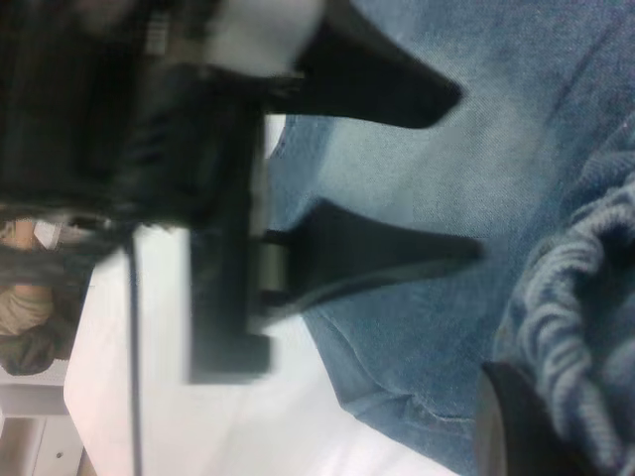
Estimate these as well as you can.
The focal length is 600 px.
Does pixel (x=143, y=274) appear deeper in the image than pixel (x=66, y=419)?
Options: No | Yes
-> No
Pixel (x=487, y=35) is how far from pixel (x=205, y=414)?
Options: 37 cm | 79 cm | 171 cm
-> 37 cm
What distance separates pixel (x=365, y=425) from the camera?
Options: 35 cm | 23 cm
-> 35 cm
